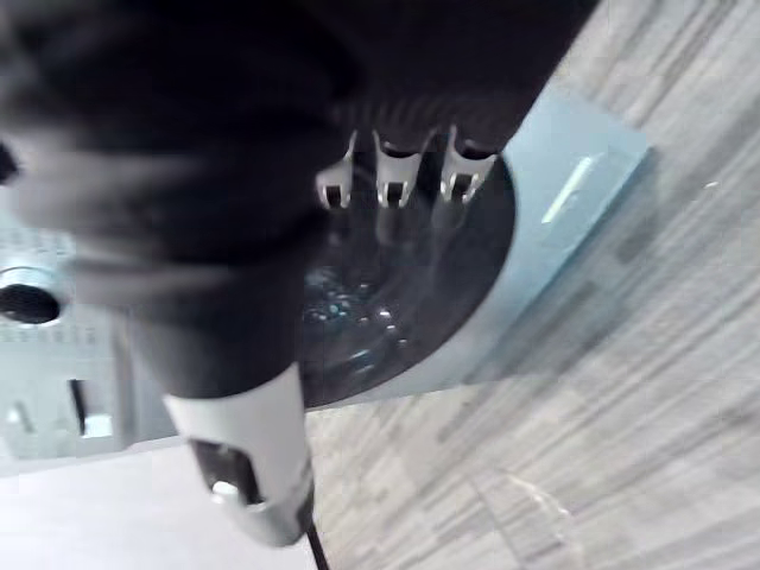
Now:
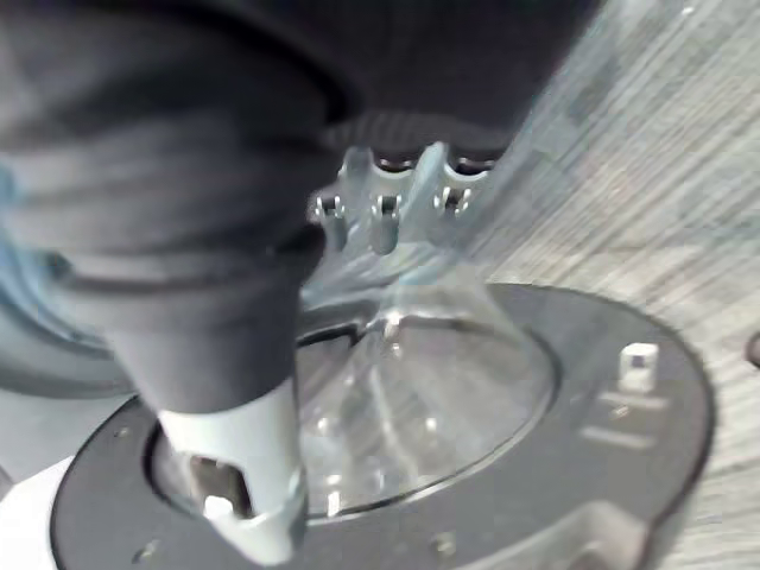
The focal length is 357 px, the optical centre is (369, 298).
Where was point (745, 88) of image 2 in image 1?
[731, 231]
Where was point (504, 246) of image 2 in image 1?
[535, 346]
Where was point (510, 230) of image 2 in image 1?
[541, 333]
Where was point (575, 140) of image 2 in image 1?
[593, 264]
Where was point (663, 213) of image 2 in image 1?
[671, 330]
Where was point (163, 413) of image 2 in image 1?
on the gripper
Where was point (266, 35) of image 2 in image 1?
on the gripper
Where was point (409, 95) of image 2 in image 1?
on the gripper
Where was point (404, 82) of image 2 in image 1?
on the gripper
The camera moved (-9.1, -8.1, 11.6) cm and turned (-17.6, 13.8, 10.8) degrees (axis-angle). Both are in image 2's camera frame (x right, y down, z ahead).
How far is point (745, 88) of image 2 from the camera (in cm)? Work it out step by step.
Match in image 1: (731, 231)
Lens distortion: too large to triangulate
Depth ≈ 36.7 cm
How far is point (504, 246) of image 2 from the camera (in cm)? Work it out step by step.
Match in image 1: (535, 346)
Lens distortion: small
Without the rotation = (535, 346) rotated by (17.6, -13.8, -10.8) degrees = (437, 214)
Disparity in x = 437 - 504 = -67 px
Pixels from centre = 437 - 369 = 68 px
Depth = (focal length × move right - pixels from centre × move ahead) / disparity = (357 × (-9.1) - 68 × 11.6) / (-67) = (-3248.7 - 788.8) / (-67) = -4037.5 / (-67) = 60.3 cm
